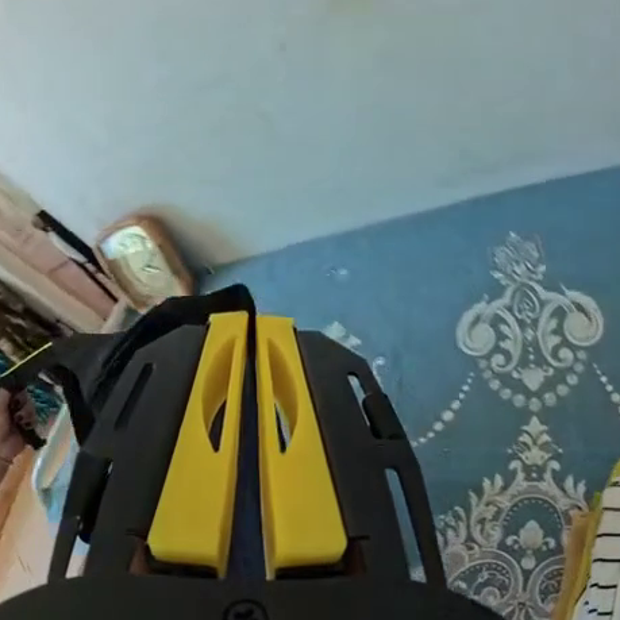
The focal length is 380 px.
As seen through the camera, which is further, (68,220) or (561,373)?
(68,220)

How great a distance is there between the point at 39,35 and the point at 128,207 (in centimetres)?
61.6

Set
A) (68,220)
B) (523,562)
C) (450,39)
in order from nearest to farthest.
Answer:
1. (523,562)
2. (450,39)
3. (68,220)

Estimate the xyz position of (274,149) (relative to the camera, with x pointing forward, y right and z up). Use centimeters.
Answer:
(84.8, -7.5, 38.0)

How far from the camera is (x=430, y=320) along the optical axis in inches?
27.21

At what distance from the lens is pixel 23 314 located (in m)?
2.088

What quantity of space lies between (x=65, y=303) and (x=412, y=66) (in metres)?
2.479

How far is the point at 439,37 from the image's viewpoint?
0.554 m

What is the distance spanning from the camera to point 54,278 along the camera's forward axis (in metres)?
2.035

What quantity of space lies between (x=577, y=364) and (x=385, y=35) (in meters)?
0.619

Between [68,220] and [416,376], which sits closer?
[416,376]

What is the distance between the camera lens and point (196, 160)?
92.1cm

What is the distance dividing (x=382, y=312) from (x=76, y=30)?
0.957 metres

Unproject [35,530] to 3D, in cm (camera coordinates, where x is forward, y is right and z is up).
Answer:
(202.5, -200.2, -165.8)

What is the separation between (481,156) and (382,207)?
26.9 centimetres

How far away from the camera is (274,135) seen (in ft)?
2.673

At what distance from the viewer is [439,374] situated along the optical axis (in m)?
0.617

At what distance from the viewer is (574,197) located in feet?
2.117

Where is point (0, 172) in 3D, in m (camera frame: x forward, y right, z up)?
(1.110, -1.192, 0.572)

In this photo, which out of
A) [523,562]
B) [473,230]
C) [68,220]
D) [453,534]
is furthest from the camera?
[68,220]

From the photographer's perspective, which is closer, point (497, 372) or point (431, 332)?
point (497, 372)

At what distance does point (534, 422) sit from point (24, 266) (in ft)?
8.720

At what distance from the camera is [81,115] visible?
0.851m
